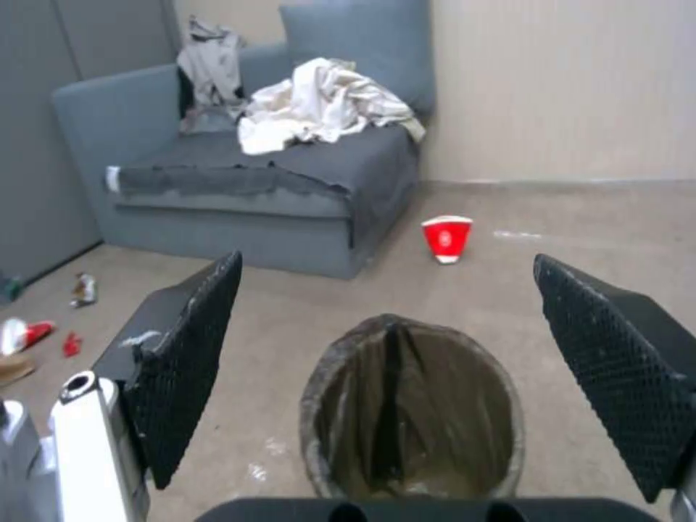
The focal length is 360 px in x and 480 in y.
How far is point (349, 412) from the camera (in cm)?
49.7
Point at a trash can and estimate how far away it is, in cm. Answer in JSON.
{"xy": [414, 413], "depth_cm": 54.9}
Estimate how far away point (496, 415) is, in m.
0.45
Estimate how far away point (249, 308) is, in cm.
113.8
